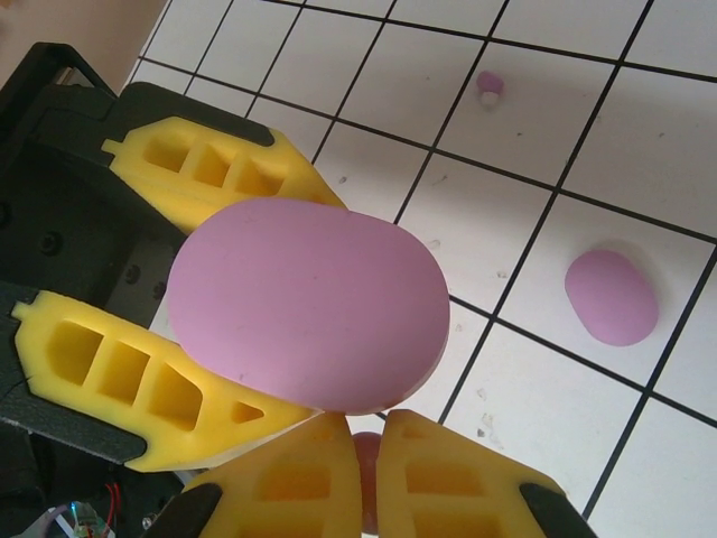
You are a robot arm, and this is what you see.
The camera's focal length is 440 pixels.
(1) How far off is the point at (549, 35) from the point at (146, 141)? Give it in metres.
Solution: About 0.337 metres
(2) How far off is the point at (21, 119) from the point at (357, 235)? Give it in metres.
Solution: About 0.083 metres
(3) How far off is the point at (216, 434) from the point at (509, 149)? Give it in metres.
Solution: About 0.302 metres
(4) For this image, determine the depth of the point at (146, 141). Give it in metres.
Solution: About 0.102 metres
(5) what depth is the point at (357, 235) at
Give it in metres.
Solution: About 0.089 metres
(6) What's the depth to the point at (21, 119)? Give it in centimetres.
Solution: About 10.1 centimetres
